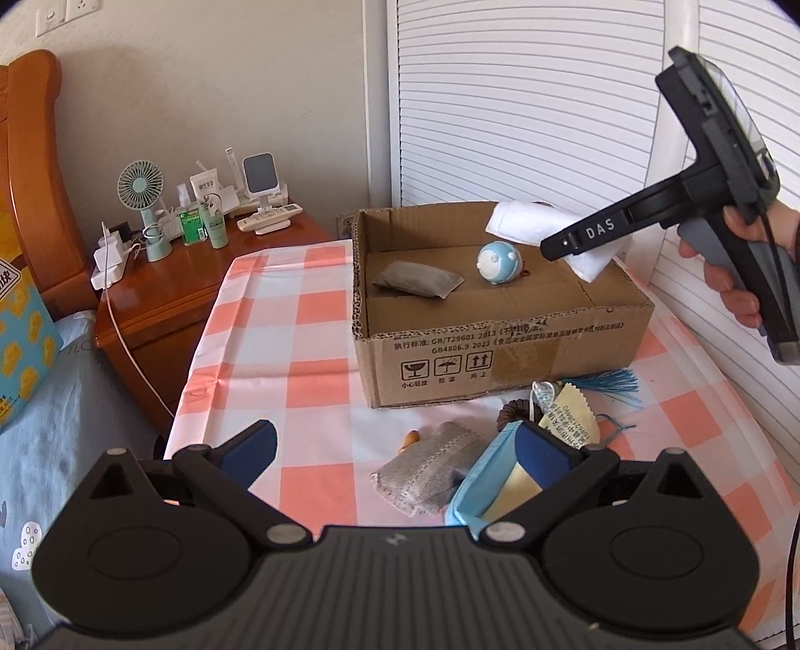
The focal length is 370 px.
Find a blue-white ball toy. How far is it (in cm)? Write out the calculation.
Pixel: (499, 264)
Endpoints: (489, 243), (509, 281)
Apparent size = sqrt((509 - 489)**2 + (281 - 243)**2) = 43 px
Real size ~ 4.6 cm
Depth = focal length * real size / apparent size = 370 * 4.6 / 43 = 39.6 cm
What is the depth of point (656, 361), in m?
0.316
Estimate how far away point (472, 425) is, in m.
0.283
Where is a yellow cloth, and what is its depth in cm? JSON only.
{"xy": [570, 420], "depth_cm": 23.8}
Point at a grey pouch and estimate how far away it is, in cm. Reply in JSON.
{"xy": [430, 473], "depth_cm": 22.4}
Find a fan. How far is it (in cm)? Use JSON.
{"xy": [143, 200], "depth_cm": 58.1}
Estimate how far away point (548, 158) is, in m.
0.571
